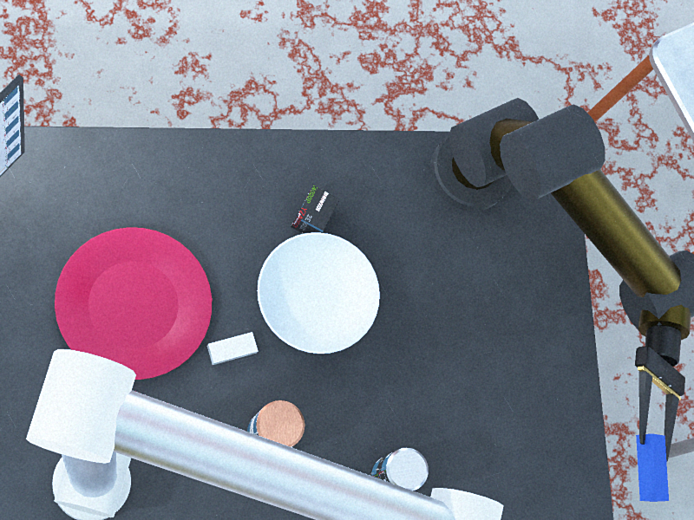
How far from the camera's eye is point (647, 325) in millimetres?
2363

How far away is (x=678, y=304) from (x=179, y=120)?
1.20 meters

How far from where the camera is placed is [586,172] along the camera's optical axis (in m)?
2.15

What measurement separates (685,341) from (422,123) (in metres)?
0.76

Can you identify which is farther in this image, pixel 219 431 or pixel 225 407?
pixel 225 407

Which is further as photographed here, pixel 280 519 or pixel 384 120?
pixel 384 120

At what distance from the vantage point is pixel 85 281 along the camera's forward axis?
2.27 m

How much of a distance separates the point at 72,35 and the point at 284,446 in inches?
66.49

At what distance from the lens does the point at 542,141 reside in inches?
82.64

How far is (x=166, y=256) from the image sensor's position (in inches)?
90.78

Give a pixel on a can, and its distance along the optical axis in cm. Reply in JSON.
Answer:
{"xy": [278, 423], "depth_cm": 217.7}

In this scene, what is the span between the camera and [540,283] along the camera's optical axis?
2439 mm

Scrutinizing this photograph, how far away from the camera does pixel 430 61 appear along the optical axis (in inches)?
126.71

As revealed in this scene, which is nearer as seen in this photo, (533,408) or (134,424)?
(134,424)

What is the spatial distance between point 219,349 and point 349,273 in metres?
0.25

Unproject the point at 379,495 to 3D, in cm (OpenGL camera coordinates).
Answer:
(3.7, -26.8, -164.1)

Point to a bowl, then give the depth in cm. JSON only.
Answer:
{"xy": [318, 293], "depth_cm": 235.0}

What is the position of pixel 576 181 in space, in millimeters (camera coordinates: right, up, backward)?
(342, 117, -2149)

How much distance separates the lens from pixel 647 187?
3.25m
